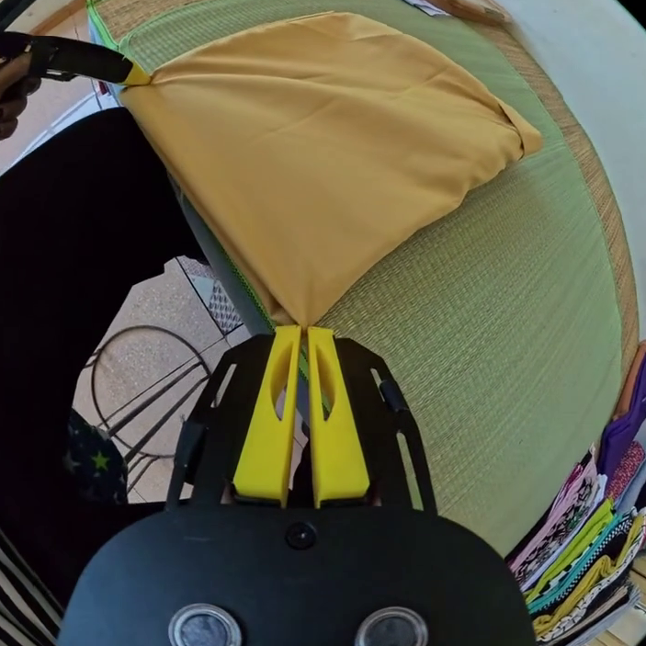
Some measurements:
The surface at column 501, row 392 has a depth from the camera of 277 mm.
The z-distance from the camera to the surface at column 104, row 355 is 741 mm.
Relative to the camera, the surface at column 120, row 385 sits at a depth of 760 mm.
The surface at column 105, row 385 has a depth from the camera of 748 mm.
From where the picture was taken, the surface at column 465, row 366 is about 269 mm away.
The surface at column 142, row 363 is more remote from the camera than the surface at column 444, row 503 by 518 mm.
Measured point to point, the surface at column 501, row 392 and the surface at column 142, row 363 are 995 mm apart.
